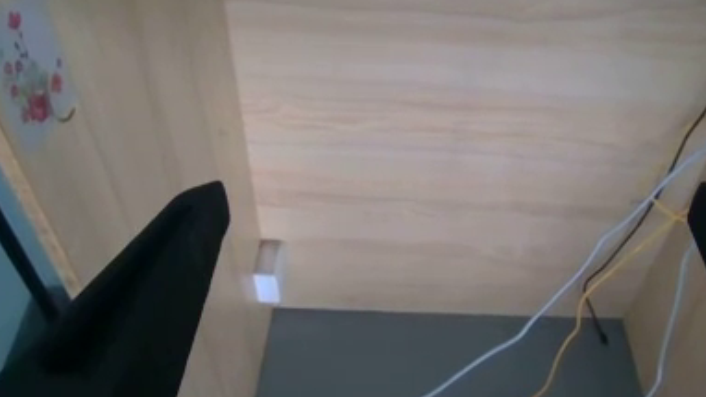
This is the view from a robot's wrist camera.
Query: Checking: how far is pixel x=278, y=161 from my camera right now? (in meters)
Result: 0.943
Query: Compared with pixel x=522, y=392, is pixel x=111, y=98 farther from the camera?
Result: No
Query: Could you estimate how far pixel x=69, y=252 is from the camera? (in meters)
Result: 0.483
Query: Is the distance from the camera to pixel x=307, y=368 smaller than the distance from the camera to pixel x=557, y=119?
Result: No
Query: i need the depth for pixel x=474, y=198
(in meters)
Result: 0.988
